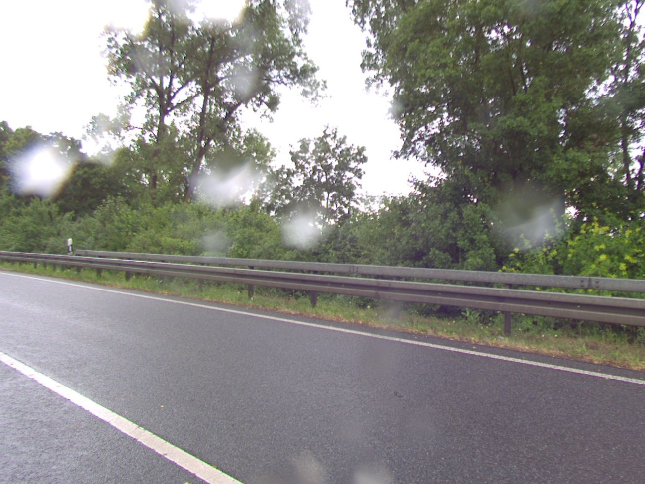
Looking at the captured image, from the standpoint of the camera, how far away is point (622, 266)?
7.34 m

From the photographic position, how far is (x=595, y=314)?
5.87 metres

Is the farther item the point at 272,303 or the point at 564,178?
the point at 272,303

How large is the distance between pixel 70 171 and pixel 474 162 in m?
30.0

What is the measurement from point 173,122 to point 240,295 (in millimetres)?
25720

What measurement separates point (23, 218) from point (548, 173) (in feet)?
99.7

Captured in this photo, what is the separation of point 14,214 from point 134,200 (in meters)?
7.81

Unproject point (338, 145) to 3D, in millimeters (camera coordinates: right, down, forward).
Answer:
(1438, -8329, 43772)

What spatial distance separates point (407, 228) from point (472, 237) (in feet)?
7.43

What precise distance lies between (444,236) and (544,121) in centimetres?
270

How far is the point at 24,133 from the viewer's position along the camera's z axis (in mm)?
39082

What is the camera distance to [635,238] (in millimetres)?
8258

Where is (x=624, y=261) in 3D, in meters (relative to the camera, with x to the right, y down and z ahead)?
(4.72, 0.30, 7.55)

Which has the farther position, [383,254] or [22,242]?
[22,242]

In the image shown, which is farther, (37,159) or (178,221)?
(37,159)

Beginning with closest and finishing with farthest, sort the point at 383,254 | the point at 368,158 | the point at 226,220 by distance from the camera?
the point at 383,254 < the point at 226,220 < the point at 368,158

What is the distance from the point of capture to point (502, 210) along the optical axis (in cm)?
964

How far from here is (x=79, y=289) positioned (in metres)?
13.6

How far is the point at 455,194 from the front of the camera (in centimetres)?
1022

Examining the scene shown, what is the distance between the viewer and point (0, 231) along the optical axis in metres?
28.0

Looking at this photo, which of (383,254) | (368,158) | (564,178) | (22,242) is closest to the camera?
(564,178)

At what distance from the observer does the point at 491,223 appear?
893 cm

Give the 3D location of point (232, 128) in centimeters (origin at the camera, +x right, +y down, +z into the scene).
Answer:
(-654, -812, 3653)
